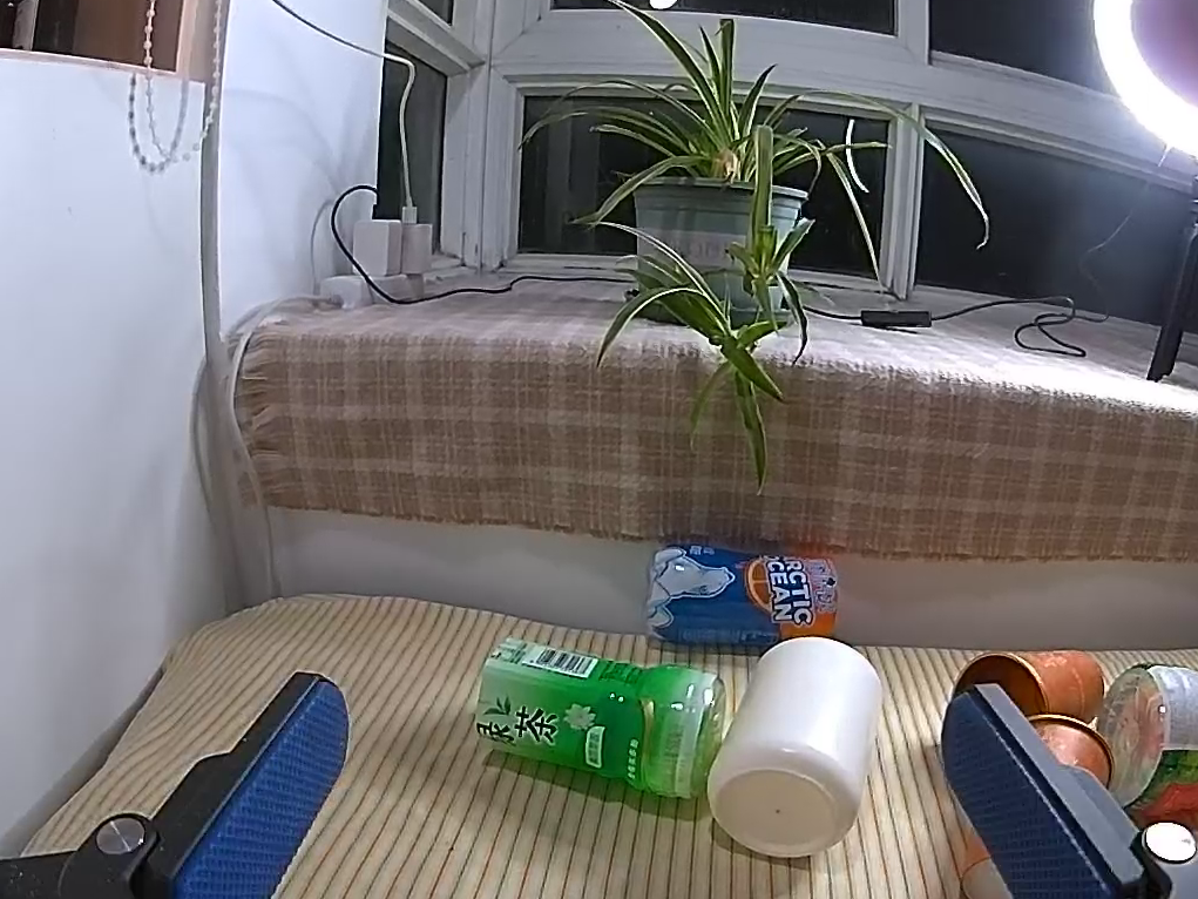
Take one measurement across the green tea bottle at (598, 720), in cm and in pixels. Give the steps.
Physical span: about 5.7 cm
Edges: (585, 771), (614, 660)
Span in pixels = sqrt((614 - 585)^2 + (771 - 660)^2) = 115 px
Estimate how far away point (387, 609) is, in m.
0.50
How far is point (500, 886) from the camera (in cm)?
28.0
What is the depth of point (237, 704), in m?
0.37
